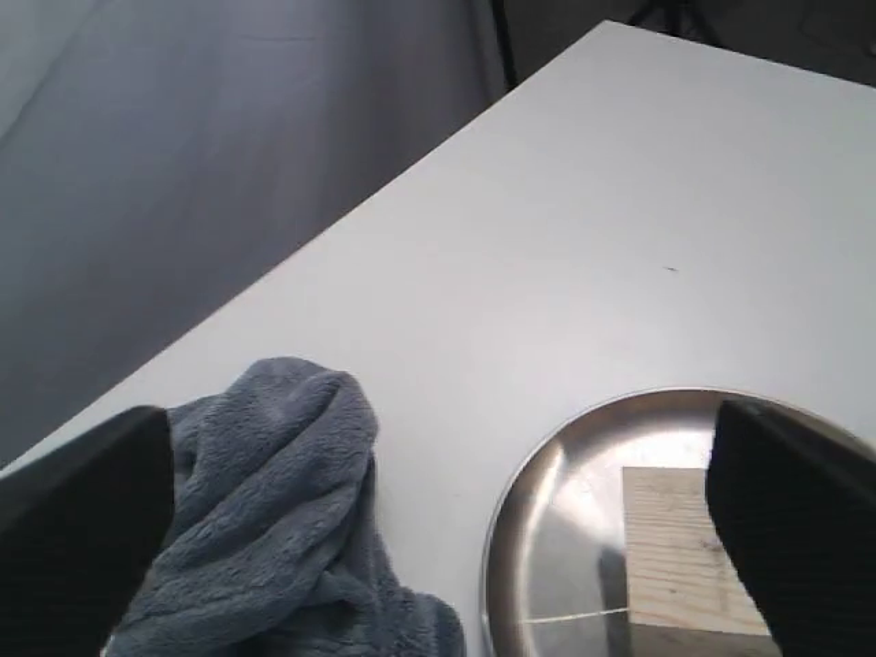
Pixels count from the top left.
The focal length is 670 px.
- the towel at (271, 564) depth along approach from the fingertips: 18 cm
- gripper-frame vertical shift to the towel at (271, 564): 18 cm down
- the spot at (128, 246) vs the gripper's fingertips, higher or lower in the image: higher
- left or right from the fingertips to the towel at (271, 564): left
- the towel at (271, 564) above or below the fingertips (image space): below
